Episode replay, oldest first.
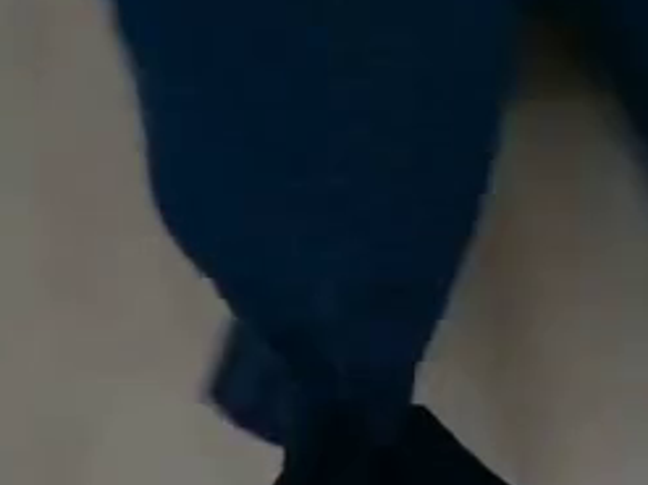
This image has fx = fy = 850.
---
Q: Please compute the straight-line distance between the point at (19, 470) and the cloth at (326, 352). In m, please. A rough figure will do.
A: 0.19
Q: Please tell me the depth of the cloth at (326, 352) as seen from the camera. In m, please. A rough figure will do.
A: 0.12
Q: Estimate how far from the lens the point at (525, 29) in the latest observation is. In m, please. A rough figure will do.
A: 0.22
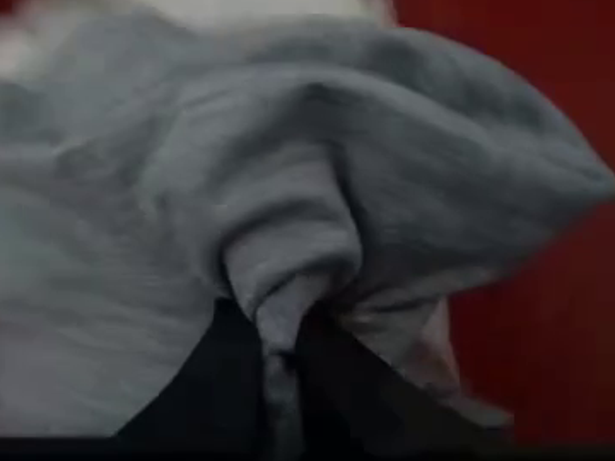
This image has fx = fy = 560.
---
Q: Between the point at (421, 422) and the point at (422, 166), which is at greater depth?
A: point at (422, 166)
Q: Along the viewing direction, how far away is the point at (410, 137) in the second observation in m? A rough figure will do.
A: 0.11
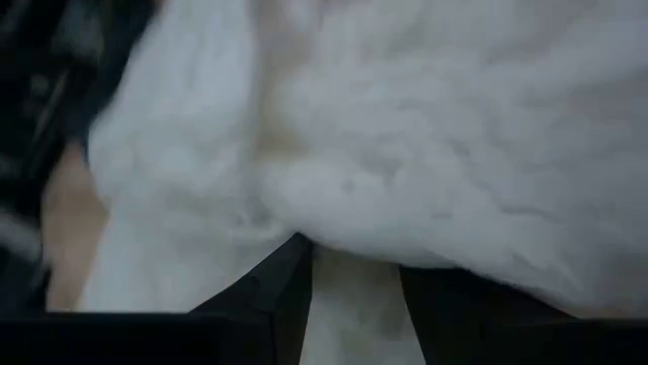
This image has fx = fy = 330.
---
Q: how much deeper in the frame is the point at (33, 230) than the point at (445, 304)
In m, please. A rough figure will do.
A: 0.38
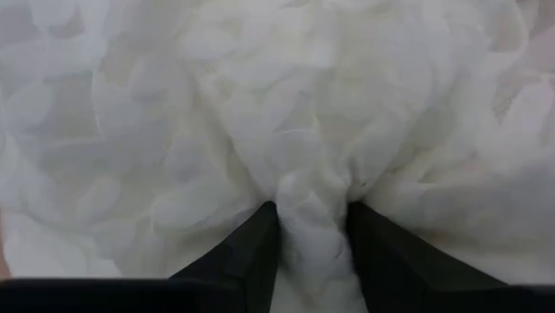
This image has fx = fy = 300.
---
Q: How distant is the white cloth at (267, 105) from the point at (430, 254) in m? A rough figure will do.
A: 0.07
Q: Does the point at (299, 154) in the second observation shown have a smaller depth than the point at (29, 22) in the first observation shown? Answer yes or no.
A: Yes
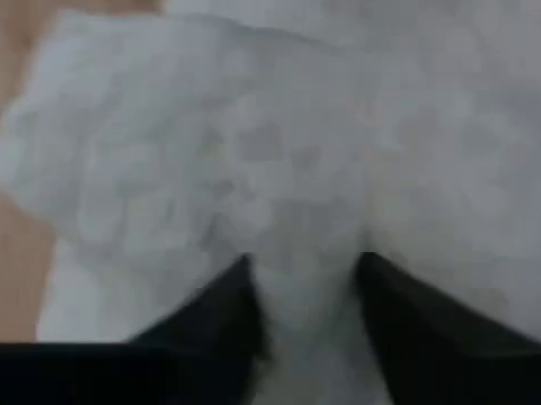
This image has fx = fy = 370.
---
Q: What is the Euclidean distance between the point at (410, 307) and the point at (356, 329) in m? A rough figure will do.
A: 0.05
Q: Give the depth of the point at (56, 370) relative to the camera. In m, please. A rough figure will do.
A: 0.04
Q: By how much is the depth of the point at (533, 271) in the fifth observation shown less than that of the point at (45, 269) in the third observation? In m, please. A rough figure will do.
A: 0.28
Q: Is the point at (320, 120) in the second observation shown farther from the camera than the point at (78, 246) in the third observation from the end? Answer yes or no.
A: No
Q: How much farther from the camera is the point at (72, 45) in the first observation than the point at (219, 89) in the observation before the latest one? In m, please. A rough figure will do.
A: 0.15
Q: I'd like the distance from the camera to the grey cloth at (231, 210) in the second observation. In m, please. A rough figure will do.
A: 0.10
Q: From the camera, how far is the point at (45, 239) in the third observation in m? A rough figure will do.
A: 0.44
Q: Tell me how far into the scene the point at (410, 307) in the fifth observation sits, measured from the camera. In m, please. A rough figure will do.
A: 0.07
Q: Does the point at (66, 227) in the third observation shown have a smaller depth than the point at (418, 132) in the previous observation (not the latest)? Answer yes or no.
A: No
